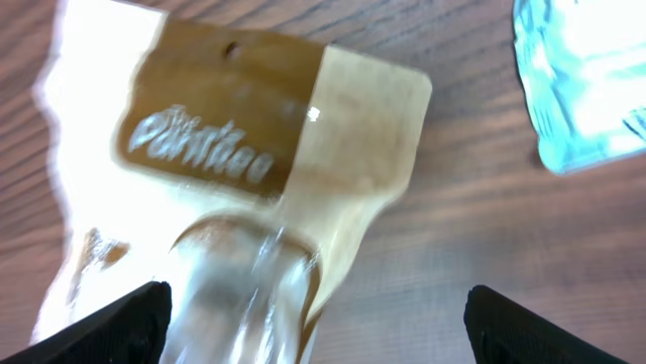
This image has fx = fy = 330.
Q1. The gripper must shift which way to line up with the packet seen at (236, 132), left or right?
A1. left

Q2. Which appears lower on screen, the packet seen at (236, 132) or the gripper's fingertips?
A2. the gripper's fingertips

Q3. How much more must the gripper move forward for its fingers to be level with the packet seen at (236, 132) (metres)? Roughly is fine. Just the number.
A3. 0.07

